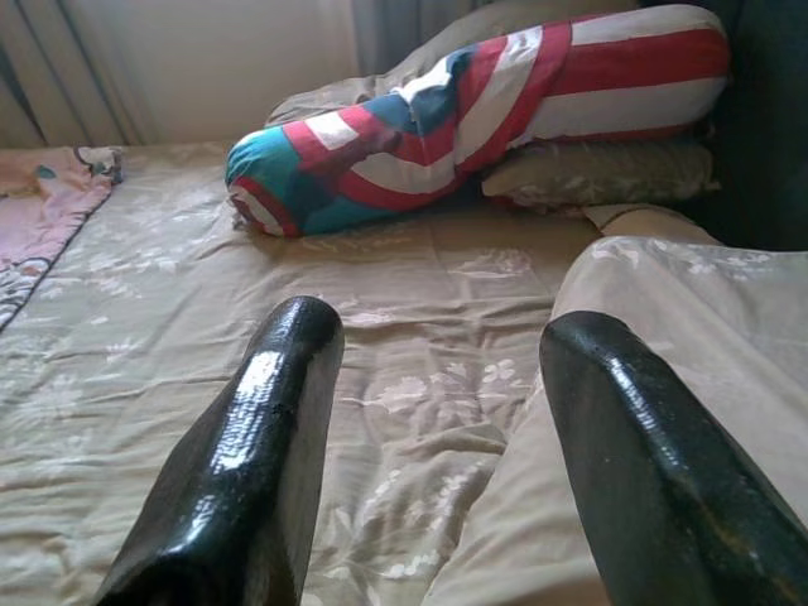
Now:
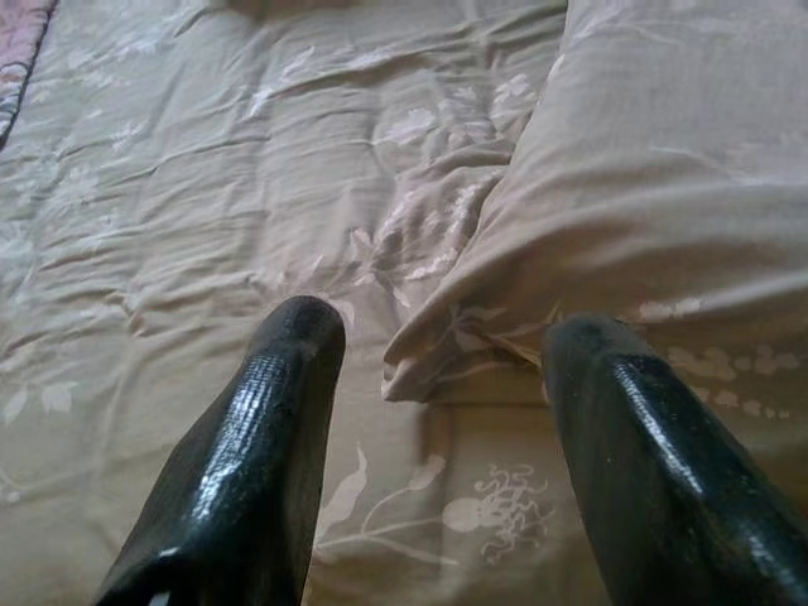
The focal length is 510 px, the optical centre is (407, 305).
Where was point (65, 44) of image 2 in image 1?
[93, 246]
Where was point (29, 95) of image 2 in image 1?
[42, 289]
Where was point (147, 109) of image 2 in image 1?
[151, 325]
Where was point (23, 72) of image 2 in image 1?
[44, 267]
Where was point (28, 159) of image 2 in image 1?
[16, 357]
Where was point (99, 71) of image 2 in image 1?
[116, 278]
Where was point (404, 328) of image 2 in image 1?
out of view
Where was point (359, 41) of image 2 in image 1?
[363, 297]
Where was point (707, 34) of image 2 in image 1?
hidden
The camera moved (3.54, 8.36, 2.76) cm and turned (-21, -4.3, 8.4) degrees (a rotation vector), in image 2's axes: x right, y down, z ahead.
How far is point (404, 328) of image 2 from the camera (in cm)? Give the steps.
Match in image 1: out of view, so can't triangulate
Estimated depth ≈ 36.2 cm
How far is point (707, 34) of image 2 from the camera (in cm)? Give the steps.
Match in image 1: hidden, so can't triangulate
Estimated depth ≈ 40.8 cm
